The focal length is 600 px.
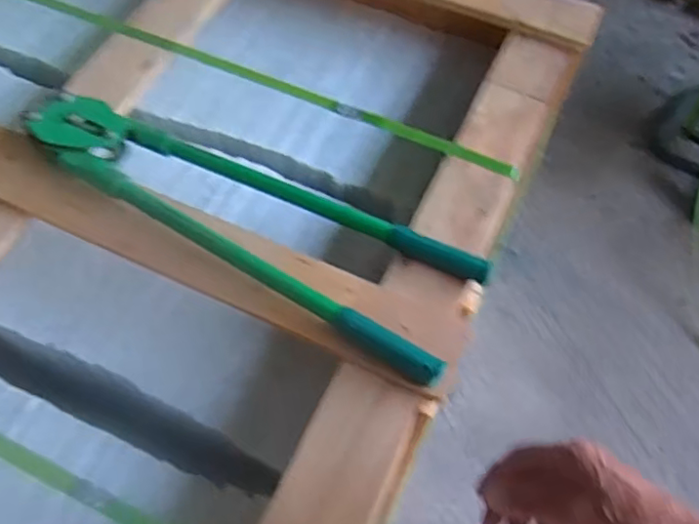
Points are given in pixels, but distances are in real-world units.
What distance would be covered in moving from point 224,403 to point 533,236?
43.96 inches

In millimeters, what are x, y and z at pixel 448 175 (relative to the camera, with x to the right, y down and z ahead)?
(110, -97, 677)

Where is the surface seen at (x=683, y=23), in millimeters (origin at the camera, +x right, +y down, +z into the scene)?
(1157, -825, 2105)

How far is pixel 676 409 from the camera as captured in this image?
1400 millimetres

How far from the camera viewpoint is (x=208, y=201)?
75.0cm

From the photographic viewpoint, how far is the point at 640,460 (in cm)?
135.6

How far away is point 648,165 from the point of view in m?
1.74

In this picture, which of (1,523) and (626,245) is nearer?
(1,523)

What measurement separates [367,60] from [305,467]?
59.6cm

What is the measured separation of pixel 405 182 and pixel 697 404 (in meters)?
1.06

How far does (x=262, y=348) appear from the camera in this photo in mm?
653

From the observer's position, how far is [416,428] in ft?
1.82

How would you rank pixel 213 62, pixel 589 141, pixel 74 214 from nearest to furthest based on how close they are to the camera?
pixel 74 214
pixel 213 62
pixel 589 141

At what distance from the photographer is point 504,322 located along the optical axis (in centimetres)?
145.0

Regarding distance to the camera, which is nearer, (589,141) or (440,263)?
(440,263)

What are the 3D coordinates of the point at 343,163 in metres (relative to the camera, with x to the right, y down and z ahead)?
(-0.009, -0.129, 0.791)

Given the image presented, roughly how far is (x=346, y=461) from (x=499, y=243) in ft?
3.67

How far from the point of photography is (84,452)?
590 mm

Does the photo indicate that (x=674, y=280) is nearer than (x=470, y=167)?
No

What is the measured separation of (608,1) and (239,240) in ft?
6.80

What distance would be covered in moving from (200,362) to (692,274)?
134.4cm

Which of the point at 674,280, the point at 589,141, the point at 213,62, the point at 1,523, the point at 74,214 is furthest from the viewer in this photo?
the point at 589,141

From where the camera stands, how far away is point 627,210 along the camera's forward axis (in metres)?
1.61
